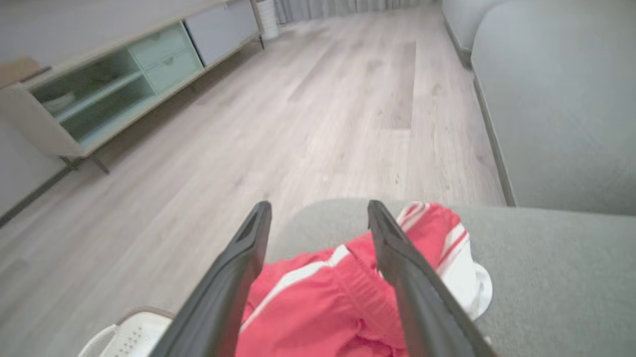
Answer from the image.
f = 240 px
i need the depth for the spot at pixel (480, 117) 39.7 inches
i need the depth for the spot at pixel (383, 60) 64.9 inches
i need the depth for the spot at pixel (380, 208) 3.9 inches
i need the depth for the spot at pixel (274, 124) 51.2 inches
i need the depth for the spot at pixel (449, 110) 42.6 inches
